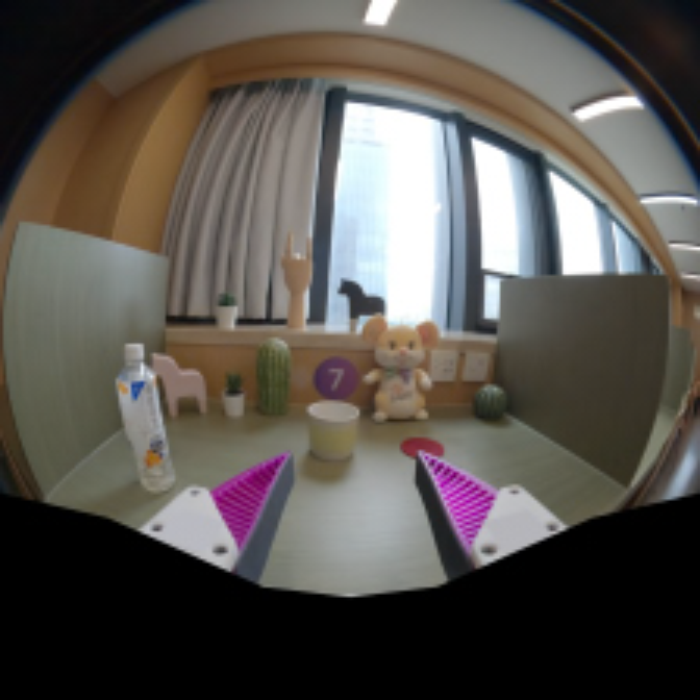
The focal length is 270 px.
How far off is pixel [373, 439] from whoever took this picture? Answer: Approx. 55.8 centimetres.
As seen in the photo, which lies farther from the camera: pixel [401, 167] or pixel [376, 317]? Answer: Pixel [401, 167].
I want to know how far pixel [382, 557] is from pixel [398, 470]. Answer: Approx. 20.5 centimetres.
